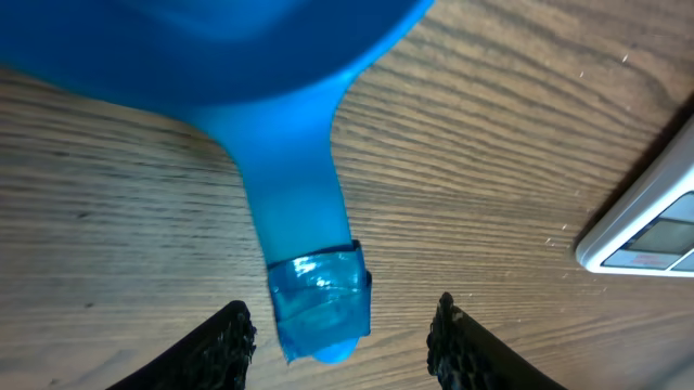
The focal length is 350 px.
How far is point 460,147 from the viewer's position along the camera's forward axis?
0.137 meters

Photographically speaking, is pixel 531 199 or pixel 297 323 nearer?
pixel 297 323

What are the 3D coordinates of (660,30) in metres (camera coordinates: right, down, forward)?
(0.120, -0.063, 0.134)

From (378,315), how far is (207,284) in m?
0.089

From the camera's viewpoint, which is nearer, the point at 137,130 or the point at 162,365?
the point at 162,365

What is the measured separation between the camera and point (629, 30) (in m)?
0.129

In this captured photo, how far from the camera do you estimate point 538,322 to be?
24.4 centimetres

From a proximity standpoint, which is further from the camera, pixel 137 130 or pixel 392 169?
pixel 392 169

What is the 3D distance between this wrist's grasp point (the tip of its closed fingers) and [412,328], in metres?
0.120

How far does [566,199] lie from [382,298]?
10.5cm

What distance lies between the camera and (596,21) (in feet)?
0.405

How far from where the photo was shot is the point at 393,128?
0.406 ft

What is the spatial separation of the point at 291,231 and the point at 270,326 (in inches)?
4.25

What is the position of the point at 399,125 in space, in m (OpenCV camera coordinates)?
(0.018, -0.025, 0.124)

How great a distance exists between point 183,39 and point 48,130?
0.045 metres

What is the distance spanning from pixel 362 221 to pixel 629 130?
0.131 metres

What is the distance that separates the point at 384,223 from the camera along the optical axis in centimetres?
14.8

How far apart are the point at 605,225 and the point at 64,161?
0.234m

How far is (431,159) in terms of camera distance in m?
0.136

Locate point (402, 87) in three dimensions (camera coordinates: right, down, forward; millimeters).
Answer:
(18, -36, 116)

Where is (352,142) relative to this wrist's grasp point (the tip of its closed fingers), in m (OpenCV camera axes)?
(0.002, -0.052, 0.027)

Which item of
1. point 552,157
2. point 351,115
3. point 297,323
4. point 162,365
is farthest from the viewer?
point 552,157

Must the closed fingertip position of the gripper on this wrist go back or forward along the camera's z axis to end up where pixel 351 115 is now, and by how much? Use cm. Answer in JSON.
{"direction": "forward", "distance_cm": 2.1}

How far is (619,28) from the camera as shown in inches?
5.03

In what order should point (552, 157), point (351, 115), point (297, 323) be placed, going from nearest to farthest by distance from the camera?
point (297, 323) → point (351, 115) → point (552, 157)

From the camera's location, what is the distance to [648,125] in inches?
6.36

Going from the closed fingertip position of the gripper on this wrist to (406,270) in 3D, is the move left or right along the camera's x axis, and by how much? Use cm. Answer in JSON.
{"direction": "right", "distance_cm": 2.9}
